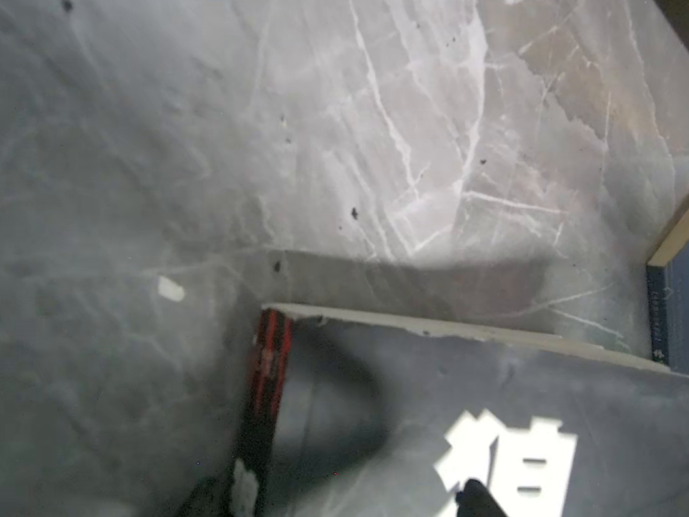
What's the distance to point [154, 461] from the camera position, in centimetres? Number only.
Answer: 9
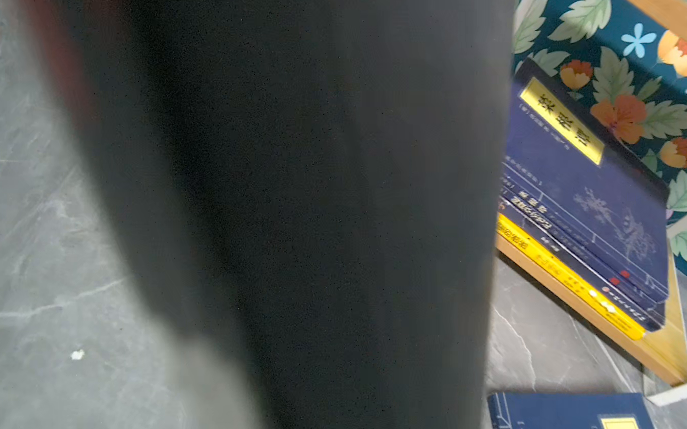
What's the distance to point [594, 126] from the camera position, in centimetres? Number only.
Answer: 29
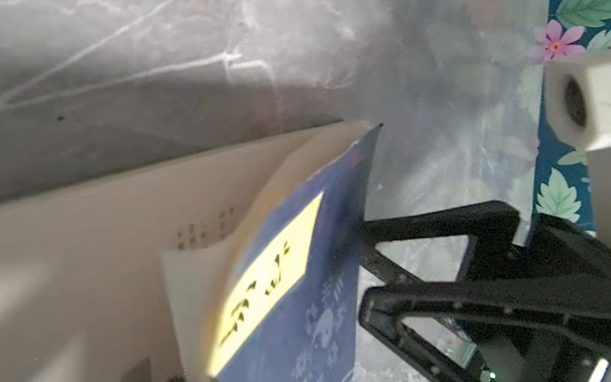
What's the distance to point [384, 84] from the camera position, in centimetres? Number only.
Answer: 27
